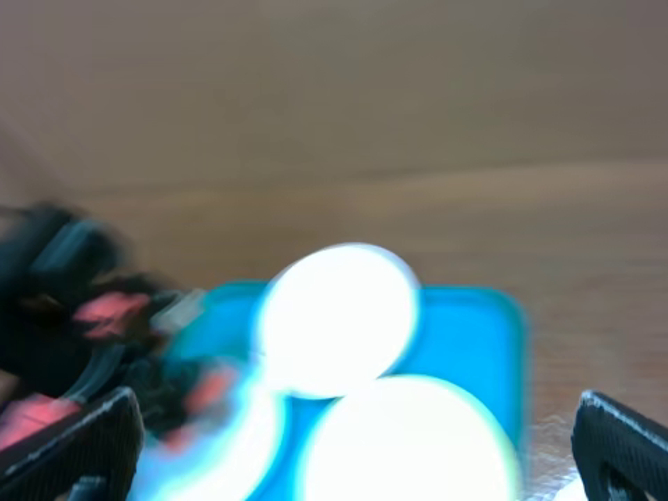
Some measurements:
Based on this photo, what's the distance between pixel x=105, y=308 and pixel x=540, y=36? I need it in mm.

Approx. 513 millimetres.

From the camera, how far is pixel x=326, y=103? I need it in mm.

Approx. 635 millimetres.

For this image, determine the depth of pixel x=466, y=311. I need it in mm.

Approx. 492 millimetres.

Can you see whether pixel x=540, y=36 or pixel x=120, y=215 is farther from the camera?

Pixel x=120, y=215.

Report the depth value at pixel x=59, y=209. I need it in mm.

Approx. 346 millimetres.

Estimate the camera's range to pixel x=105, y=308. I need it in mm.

Approx. 391 millimetres.

